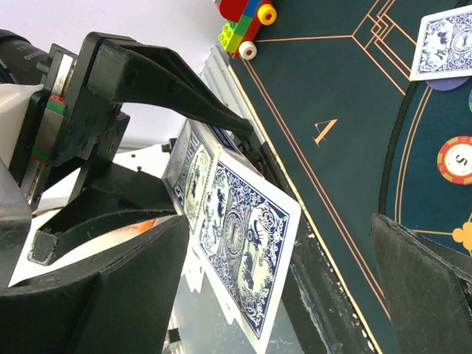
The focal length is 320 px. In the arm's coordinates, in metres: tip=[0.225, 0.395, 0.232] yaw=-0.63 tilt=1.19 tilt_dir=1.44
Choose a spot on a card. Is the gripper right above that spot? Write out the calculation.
Card: at (470, 36)
Going straight down, the gripper lands at: (276, 238)
Offset right in the image ≈ 0.030 m
Offset up in the image ≈ 0.166 m
Image right, in the arm's axes = (cos(yaw), sin(yaw)) = (cos(-0.63), sin(-0.63)) = (0.808, -0.589)
Image up, in the arm's axes = (-sin(yaw), cos(yaw)) = (0.589, 0.808)
Move = offset right · image right + offset up · image up = 0.030 · (0.808, -0.589) + 0.166 · (0.589, 0.808) = (0.122, 0.116) m
Target = tip + move = (0.225, 0.395) + (0.122, 0.116) = (0.347, 0.511) m
Distance to move = √(0.122² + 0.116²) = 0.168 m
Lined up (within 0.02 m)? 0.168 ≥ 0.02, so no
